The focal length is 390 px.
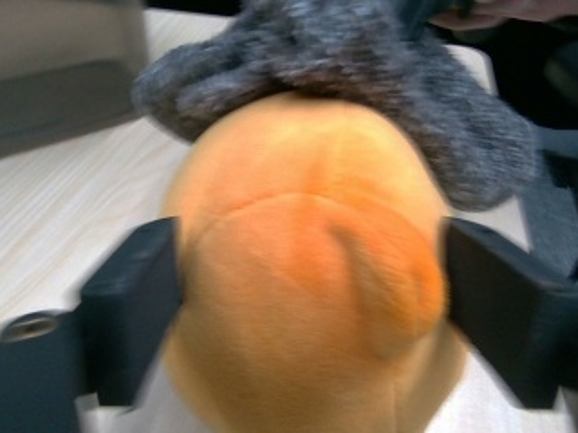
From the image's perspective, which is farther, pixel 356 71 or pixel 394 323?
pixel 356 71

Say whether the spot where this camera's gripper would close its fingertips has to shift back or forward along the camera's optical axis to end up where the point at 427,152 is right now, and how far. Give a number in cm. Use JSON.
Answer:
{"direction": "forward", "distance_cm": 2.0}

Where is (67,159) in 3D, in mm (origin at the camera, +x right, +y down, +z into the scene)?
(-157, -40, 272)

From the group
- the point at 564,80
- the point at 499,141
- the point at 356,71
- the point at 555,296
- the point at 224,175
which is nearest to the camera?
the point at 555,296

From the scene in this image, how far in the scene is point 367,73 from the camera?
121 mm

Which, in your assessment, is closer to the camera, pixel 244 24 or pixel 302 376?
pixel 302 376

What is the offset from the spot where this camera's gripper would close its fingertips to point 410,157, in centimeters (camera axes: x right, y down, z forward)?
(3.1, -2.5, 0.5)

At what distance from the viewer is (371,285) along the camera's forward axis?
80 millimetres

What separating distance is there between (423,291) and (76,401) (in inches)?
2.52

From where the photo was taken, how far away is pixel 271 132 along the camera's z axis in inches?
4.60

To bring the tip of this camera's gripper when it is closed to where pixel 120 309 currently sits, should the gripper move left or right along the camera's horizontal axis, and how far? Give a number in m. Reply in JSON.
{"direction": "left", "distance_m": 0.033}

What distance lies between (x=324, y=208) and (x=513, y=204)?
0.224 m

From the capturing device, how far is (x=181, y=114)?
0.140 meters

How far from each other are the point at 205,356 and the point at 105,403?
2.4 cm

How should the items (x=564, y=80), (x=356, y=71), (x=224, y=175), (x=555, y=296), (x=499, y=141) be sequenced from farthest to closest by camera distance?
1. (x=564, y=80)
2. (x=499, y=141)
3. (x=356, y=71)
4. (x=224, y=175)
5. (x=555, y=296)

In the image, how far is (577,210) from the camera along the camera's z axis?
1.208 m

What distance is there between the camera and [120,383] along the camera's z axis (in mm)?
67

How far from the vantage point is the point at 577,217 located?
119.0 cm

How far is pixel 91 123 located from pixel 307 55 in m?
0.233

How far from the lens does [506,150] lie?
14.1 cm

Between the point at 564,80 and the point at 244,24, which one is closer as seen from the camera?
the point at 244,24

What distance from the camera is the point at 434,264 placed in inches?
3.43

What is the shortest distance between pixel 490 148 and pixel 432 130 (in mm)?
25

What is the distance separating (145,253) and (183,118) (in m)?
0.079

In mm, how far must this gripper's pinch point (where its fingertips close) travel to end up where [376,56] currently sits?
60

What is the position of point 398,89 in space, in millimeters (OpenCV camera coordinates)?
(34, -40, 125)

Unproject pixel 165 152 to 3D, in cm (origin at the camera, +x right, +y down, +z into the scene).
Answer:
(-9.0, -4.7, 28.1)
